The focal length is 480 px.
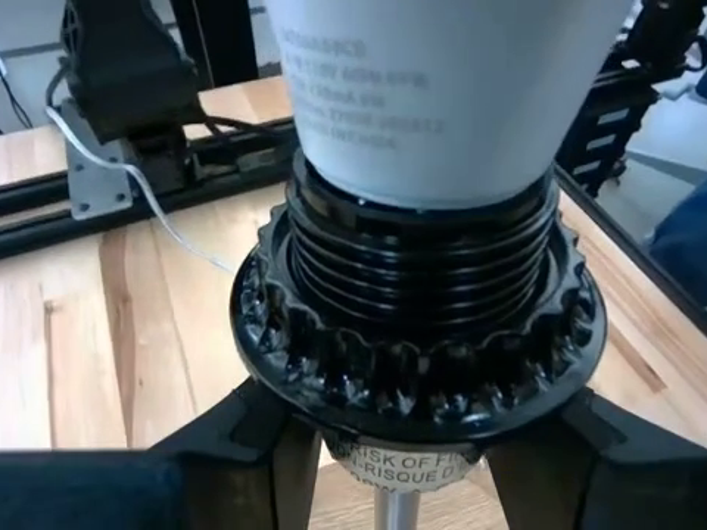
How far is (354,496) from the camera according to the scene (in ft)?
0.979

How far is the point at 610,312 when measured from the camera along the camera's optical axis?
391 mm

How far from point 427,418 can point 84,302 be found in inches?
15.35

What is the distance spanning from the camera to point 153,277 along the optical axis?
398 millimetres

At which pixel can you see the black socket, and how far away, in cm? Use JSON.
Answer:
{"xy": [417, 346], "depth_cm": 6.4}

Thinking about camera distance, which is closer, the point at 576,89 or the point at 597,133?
the point at 576,89

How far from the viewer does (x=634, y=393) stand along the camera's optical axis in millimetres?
348

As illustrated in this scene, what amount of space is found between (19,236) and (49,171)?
0.310 ft

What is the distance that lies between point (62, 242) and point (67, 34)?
182mm

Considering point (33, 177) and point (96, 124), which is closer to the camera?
point (96, 124)

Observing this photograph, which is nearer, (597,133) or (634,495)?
(634,495)

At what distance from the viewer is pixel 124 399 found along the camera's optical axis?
33.4 centimetres

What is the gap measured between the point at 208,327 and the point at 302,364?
12.71 inches

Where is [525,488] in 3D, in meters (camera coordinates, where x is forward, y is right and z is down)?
(0.075, 0.027, 0.035)

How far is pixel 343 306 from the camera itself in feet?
0.221

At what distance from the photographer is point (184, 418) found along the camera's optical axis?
0.327 metres

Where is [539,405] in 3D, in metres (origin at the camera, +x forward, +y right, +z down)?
(0.064, 0.025, 0.019)

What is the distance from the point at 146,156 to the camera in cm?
39.5
